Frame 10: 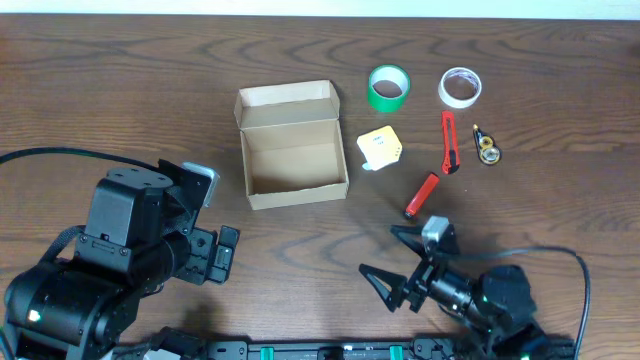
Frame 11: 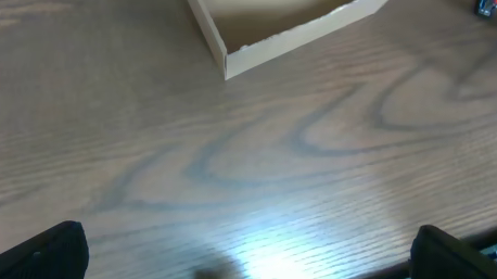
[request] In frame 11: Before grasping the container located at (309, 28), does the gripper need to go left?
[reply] nope
